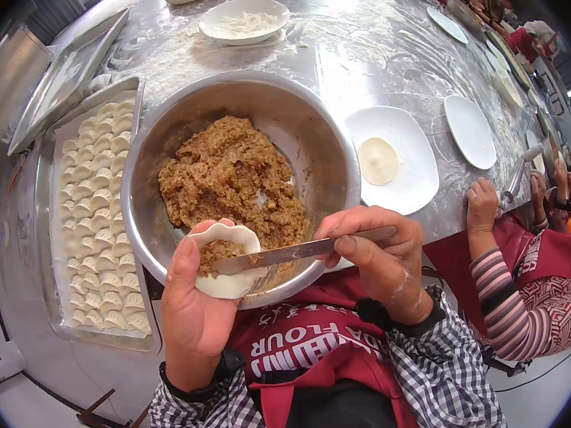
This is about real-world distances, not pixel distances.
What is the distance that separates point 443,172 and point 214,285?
1.369ft

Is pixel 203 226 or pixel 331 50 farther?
pixel 331 50

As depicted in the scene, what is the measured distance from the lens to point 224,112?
0.296 meters

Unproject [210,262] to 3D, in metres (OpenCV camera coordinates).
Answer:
(-0.063, 0.040, 0.175)

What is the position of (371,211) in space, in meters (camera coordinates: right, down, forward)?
(0.063, -0.002, 0.153)

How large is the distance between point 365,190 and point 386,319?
7.20 inches

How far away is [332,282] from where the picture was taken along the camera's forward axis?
0.350m

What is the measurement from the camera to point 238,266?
0.186 meters

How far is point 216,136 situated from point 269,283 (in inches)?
7.32

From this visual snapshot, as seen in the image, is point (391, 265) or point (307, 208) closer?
point (391, 265)

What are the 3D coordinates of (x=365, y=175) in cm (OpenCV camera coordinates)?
(11.8, -5.7, 30.9)

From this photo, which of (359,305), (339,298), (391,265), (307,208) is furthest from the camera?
(339,298)

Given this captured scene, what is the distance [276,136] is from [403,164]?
208 millimetres

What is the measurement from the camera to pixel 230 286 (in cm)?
18.7

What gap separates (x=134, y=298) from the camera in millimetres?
261

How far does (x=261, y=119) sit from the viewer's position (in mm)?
309

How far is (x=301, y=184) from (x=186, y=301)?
0.708ft

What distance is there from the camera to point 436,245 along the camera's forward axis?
1.897 feet

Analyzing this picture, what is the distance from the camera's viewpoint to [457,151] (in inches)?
13.27

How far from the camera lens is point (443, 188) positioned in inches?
13.00

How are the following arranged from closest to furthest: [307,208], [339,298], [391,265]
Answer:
[391,265] < [307,208] < [339,298]

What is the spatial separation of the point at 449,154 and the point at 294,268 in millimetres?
374

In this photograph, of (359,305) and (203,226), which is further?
(359,305)
